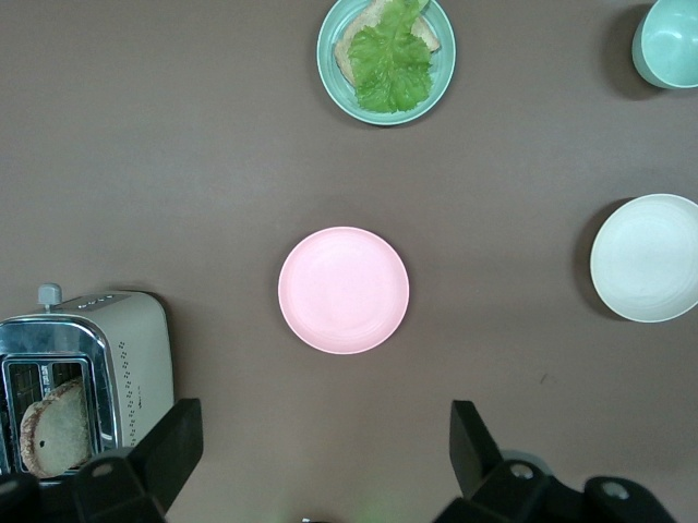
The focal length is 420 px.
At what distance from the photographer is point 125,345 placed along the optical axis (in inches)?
21.60

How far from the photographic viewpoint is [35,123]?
639mm

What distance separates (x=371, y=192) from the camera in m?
0.65

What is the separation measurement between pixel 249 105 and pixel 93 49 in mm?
245

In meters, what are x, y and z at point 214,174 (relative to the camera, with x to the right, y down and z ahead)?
(-0.213, -0.141, 0.650)

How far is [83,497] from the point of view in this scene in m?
0.10

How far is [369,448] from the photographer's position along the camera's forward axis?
707mm

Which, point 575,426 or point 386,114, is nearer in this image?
point 386,114

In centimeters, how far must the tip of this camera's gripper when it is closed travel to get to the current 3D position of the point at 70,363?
49.7

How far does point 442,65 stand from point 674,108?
363 millimetres

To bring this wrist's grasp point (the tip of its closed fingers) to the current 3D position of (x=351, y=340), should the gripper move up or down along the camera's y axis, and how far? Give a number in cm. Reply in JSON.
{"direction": "down", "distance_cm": 5.5}

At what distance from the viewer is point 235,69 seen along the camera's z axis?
0.63 metres

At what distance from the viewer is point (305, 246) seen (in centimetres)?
64.7

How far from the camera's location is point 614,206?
0.66 m

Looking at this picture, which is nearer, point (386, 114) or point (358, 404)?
point (386, 114)

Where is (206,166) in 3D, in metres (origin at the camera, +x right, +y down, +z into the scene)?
(-0.224, -0.154, 0.648)

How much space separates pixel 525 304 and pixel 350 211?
0.32m

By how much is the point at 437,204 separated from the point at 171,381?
1.665 feet

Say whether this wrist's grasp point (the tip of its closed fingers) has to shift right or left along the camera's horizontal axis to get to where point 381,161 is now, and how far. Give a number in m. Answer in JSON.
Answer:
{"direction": "right", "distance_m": 0.054}

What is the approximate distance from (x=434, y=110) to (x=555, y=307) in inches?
14.40

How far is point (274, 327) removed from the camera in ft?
2.24

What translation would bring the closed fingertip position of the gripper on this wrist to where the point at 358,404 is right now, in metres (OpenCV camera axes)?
(0.020, 0.167, 0.534)

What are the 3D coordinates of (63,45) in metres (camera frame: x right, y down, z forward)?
(-0.430, -0.330, 0.625)

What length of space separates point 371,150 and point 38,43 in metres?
0.52
